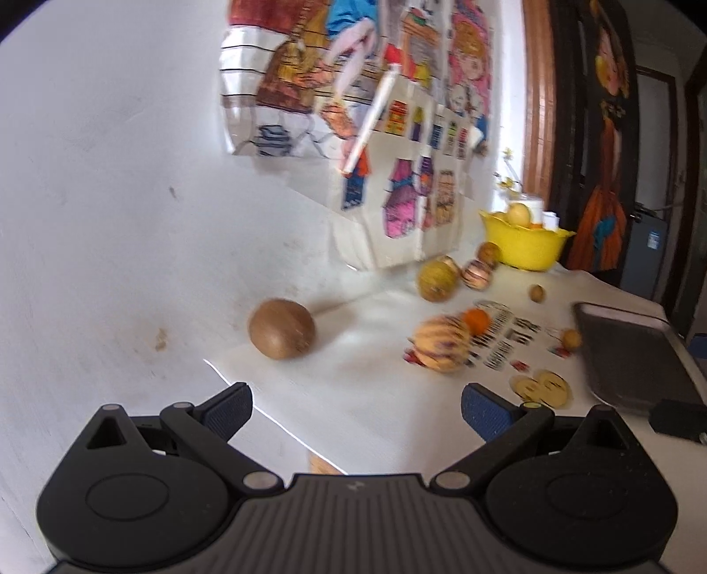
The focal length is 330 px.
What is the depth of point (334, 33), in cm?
25.4
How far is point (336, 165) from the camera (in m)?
0.33
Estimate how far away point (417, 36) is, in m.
0.35
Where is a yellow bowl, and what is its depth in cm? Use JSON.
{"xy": [534, 250], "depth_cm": 58.1}
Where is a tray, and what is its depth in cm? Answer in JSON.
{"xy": [627, 347], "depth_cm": 33.2}
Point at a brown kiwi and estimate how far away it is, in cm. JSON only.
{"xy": [281, 327], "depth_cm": 26.5}
